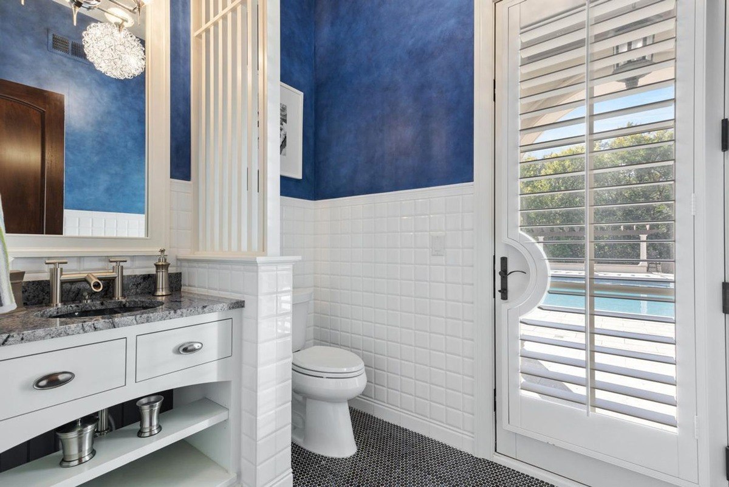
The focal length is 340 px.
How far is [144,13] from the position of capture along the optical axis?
1.75m

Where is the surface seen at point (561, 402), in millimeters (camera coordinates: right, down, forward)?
(890, 718, 1545)

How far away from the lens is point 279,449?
4.89 ft

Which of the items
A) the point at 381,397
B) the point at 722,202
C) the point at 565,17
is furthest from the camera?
the point at 381,397

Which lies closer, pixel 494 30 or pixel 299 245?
pixel 494 30

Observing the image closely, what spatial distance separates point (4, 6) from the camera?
1356mm

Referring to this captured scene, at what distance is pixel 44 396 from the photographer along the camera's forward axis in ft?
3.27

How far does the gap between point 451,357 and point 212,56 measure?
6.70 ft

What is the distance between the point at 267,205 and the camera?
1.48m

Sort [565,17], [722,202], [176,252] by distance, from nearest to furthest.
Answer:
[722,202] < [565,17] < [176,252]

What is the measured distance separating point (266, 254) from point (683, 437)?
1790 mm

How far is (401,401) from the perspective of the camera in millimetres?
2094

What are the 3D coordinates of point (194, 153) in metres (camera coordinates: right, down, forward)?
(-0.93, -0.49, 1.87)

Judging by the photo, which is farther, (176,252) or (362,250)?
(362,250)

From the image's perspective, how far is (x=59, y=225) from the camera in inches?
58.2

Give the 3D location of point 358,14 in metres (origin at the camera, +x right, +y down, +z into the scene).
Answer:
(-0.04, -1.59, 2.38)

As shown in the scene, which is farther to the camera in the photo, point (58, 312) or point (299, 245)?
point (299, 245)

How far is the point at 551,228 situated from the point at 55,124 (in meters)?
2.24

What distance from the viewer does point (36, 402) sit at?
98cm

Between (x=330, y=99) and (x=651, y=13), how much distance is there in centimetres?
183

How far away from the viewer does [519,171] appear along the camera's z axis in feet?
5.52

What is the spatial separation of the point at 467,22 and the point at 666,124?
110 cm

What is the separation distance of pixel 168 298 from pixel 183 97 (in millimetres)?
1082
